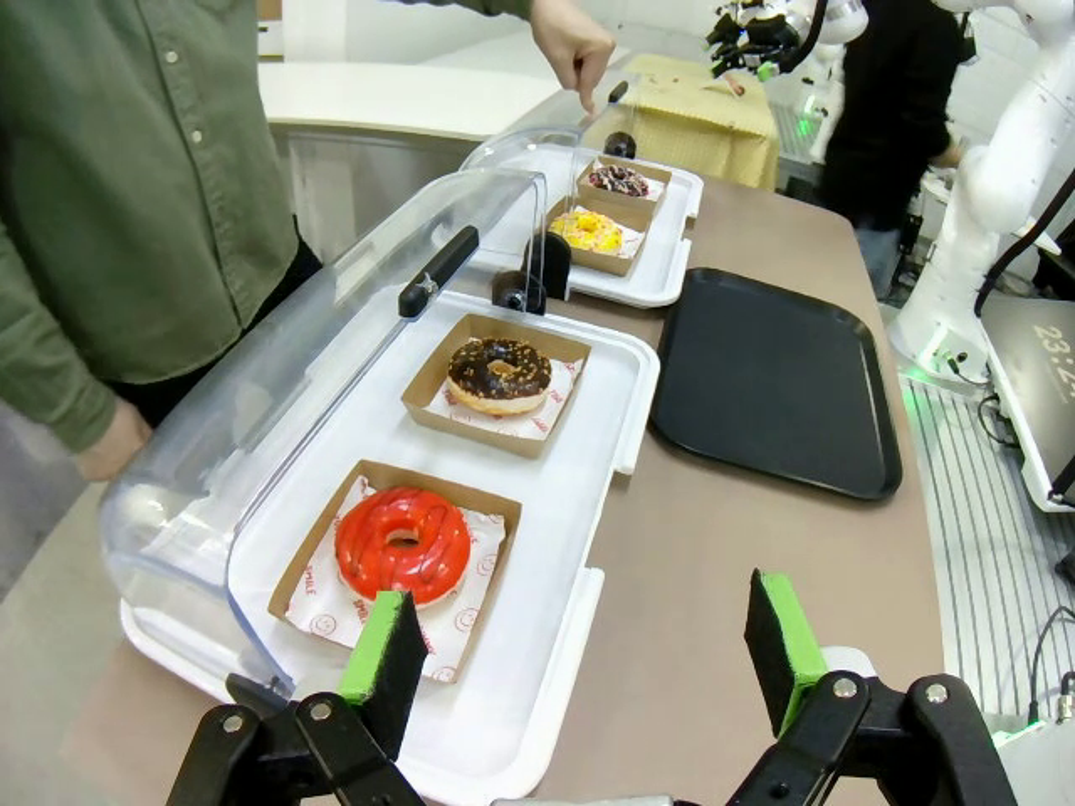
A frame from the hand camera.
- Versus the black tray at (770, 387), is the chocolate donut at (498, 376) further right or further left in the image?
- left
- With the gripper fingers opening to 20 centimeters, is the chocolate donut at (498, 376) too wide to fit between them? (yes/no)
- no
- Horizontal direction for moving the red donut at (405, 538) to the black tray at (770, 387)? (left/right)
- right
